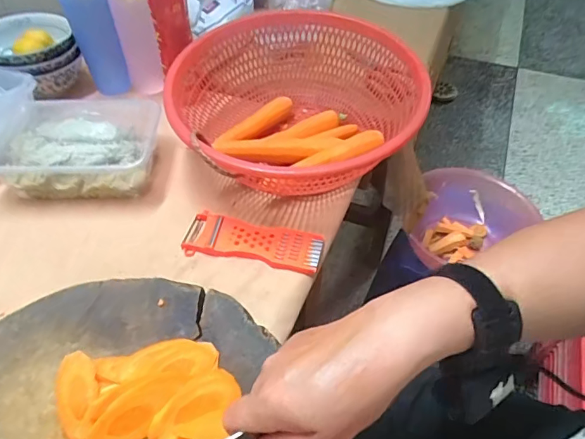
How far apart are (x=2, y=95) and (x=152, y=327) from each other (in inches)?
18.10

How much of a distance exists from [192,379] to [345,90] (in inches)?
20.51

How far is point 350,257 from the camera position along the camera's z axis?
1521 mm

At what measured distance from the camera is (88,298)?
0.465 m

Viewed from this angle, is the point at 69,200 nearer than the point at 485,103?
Yes

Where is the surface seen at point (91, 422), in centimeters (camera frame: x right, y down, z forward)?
(-16.8, 17.0, 37.6)

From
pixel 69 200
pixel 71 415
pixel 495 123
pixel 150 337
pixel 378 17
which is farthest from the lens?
pixel 495 123

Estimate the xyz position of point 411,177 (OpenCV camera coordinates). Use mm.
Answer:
(196, -69, 746)

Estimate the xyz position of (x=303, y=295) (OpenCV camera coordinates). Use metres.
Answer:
(0.013, 0.090, 0.534)

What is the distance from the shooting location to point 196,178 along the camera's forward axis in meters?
0.648

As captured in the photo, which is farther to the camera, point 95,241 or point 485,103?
point 485,103

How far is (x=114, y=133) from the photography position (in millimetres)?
627

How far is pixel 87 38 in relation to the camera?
2.361 feet

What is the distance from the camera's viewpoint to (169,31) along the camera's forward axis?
676 mm

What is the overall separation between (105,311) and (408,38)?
1.060 meters

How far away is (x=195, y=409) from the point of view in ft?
1.254

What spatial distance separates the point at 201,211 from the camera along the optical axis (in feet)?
1.968

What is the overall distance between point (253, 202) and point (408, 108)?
0.835ft

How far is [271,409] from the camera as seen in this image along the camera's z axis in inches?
10.71

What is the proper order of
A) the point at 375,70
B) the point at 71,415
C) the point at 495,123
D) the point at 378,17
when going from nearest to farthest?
the point at 71,415 → the point at 375,70 → the point at 378,17 → the point at 495,123

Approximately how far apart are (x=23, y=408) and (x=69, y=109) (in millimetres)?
408

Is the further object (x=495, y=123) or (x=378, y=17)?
(x=495, y=123)

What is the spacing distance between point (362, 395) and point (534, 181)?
1.888 metres
